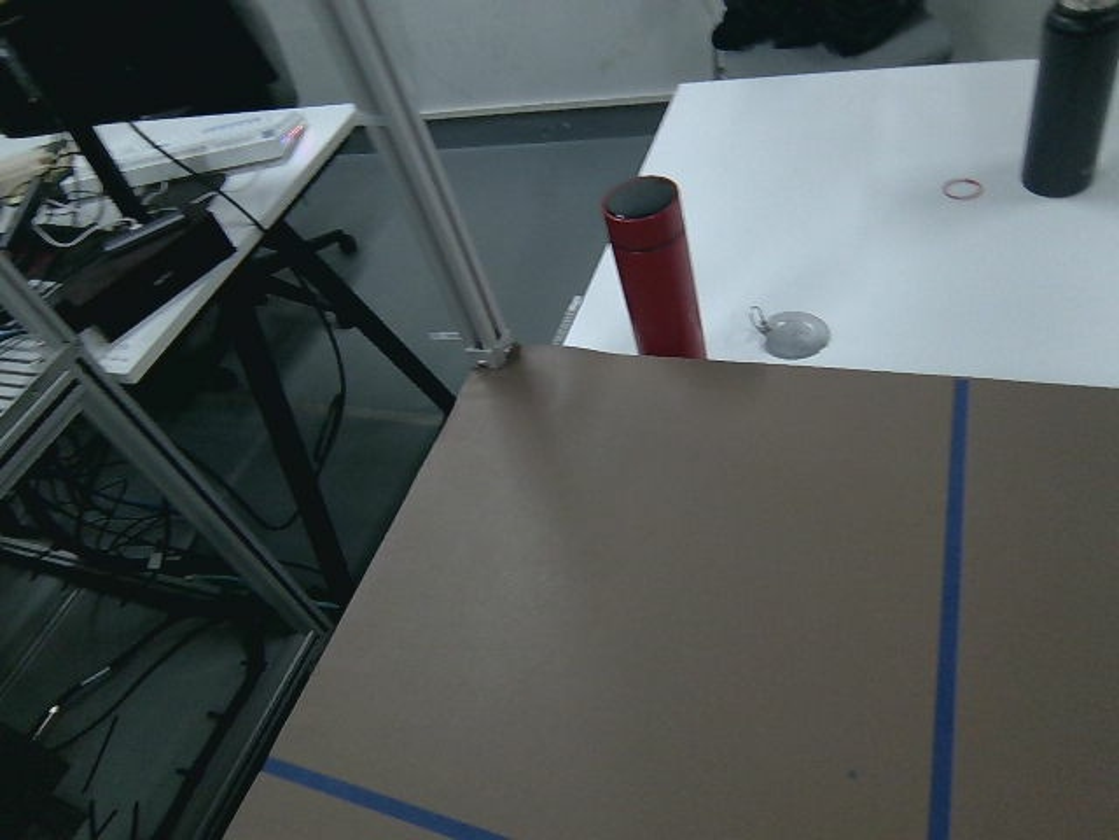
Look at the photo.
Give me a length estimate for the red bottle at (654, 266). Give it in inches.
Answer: 6.2
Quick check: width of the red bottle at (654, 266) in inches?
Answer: 2.3
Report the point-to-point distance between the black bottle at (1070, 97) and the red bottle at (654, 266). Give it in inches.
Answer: 16.6
